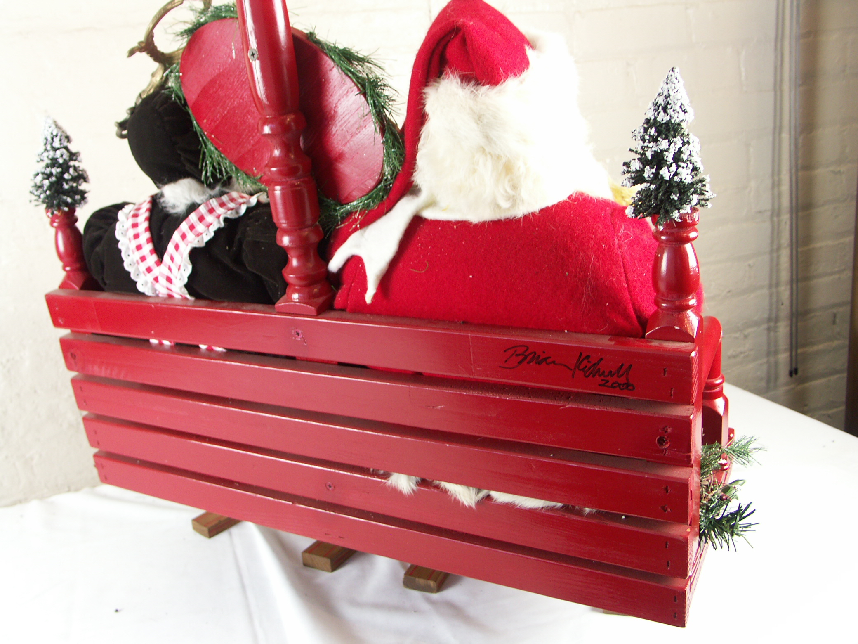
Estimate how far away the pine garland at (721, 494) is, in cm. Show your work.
Edges: (732, 440), (728, 549)
Real size ≈ 9.9 cm
Apparent size = √((732 − 728)² + (549 − 440)²) = 109 px
Focal length ≈ 770 px
Distance = focal length × real size ÷ apparent size = 770 × 9.9 ÷ 109 = 69.9 cm
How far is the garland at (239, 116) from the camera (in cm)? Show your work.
Edges: (165, 72), (399, 172)
Real size ≈ 23.7 cm
Apparent size = √((399 − 165)² + (172 − 72)²) = 254 px
Distance = focal length × real size ÷ apparent size = 770 × 23.7 ÷ 254 = 71.8 cm
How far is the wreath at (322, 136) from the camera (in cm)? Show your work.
Edges: (219, 20), (385, 210)
Real size ≈ 23.5 cm
Apparent size = √((385 − 219)² + (210 − 20)²) = 252 px
Distance = focal length × real size ÷ apparent size = 770 × 23.5 ÷ 252 = 71.8 cm
